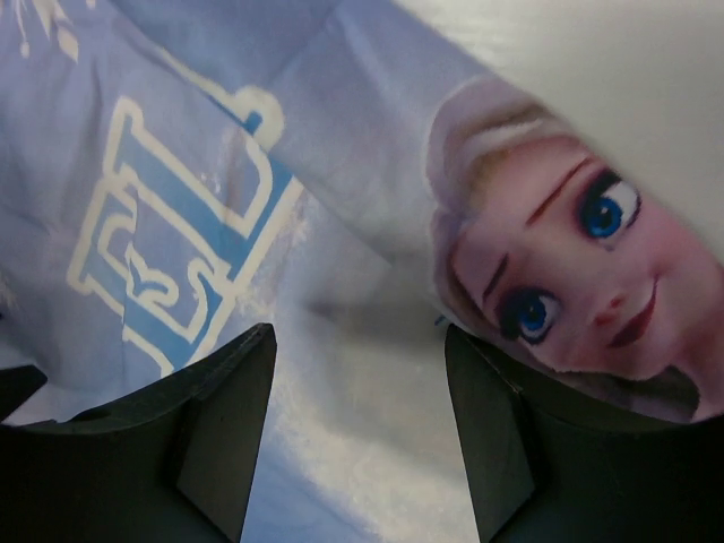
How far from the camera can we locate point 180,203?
166 millimetres

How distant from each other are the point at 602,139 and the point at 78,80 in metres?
0.18

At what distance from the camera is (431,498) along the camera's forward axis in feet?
0.56

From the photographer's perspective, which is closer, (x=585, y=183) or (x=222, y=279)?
(x=585, y=183)

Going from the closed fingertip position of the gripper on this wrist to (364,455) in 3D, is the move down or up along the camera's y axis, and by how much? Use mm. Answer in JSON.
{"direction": "down", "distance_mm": 52}

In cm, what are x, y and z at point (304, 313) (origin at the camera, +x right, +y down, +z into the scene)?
(-1.9, 1.6, 16.3)

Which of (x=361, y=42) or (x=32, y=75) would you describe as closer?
(x=361, y=42)

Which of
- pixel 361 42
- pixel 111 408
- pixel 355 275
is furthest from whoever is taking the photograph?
pixel 355 275

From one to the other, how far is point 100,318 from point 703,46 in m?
0.23

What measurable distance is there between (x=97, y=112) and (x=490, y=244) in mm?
151

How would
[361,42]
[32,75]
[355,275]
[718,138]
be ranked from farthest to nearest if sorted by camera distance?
[32,75]
[355,275]
[361,42]
[718,138]

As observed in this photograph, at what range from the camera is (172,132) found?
0.518 ft

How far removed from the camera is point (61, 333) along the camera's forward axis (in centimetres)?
21.6

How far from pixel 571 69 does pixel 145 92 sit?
13.8cm

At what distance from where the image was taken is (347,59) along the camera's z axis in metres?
0.13

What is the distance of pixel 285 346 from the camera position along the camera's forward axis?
171 mm

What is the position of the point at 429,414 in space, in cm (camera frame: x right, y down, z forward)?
(2.5, 5.1, 15.8)

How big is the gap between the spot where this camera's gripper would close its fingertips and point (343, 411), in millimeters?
39

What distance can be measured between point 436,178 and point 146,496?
0.10 m

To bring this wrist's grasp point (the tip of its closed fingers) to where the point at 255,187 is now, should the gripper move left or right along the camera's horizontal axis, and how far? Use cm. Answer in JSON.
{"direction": "left", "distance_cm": 3.5}

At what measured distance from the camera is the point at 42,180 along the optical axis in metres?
0.19

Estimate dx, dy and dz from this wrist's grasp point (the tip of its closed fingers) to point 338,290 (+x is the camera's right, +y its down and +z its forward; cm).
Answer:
(-0.7, -1.4, 0.6)

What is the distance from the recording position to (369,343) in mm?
157

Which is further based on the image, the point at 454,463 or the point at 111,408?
the point at 454,463

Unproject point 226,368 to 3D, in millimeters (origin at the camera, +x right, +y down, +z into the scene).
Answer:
(-30, 22, 102)

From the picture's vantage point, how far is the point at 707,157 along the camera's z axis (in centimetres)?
10.9

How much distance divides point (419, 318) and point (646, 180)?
75 mm
